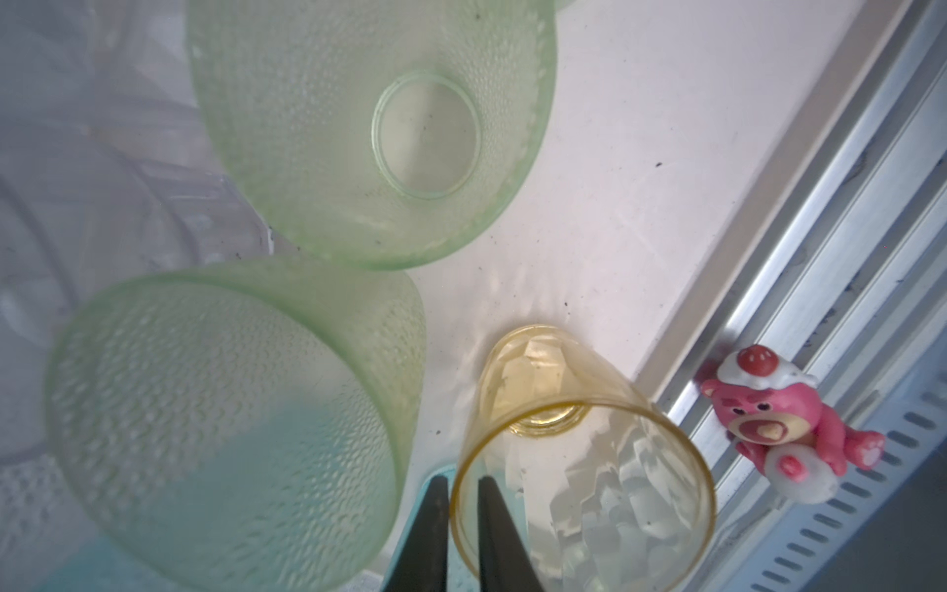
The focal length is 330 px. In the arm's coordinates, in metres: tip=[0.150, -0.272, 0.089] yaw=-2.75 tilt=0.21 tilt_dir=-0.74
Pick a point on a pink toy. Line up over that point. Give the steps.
Pink toy: at (771, 408)
Going straight down, the gripper lands at: (477, 366)
Offset right in the image ~ 0.123 m
Offset up in the image ~ -0.002 m
Image right, in the arm's axes = (cos(yaw), sin(yaw)) = (cos(-2.75), sin(-2.75)) = (-0.924, -0.382)
Image up, in the arm's axes = (-sin(yaw), cos(yaw)) = (0.382, -0.924)
Move = offset right * image right + offset up * image up = 0.123 * (-0.924, -0.382) + (-0.002) * (0.382, -0.924) = (-0.114, -0.045) m
New position = tip + move = (0.150, -0.272) + (-0.114, -0.045) = (0.036, -0.317) m
Length of the move = sqrt((-0.114)**2 + (-0.045)**2) = 0.123 m
Lined up to begin with (within 0.02 m)? 0.123 >= 0.02, so no
